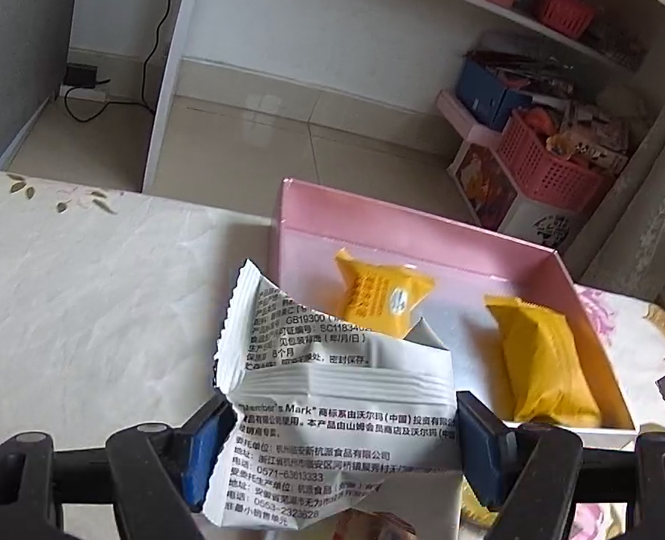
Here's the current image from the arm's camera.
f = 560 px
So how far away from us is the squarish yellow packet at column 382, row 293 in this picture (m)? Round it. 0.35
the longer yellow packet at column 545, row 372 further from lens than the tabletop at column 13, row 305 yes
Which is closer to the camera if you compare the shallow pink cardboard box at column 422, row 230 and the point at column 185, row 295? point at column 185, row 295
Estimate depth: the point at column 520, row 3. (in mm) 1028
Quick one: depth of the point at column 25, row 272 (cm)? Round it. 32
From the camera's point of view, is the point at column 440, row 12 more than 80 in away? no
